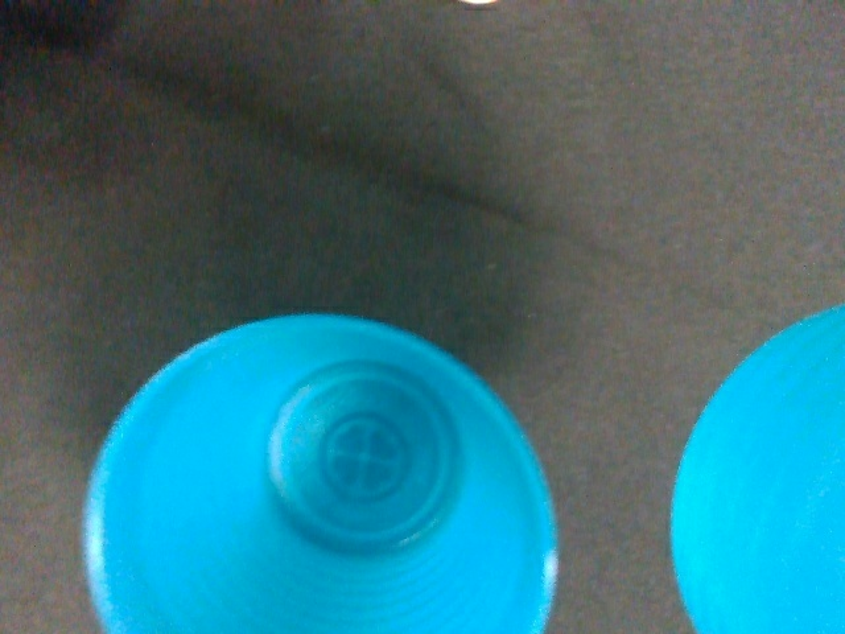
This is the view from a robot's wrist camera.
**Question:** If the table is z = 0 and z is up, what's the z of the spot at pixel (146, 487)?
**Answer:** Its height is 7.0 cm.

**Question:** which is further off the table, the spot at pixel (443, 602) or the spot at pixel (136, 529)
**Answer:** It's the spot at pixel (136, 529).

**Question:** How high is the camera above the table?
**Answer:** The camera is at 21.7 cm.

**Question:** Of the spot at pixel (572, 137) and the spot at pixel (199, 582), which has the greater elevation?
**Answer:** The spot at pixel (199, 582) is higher.

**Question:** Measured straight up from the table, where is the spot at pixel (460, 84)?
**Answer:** Its height is 0.0 cm.

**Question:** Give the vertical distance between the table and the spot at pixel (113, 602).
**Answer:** Its height is 8.4 cm.

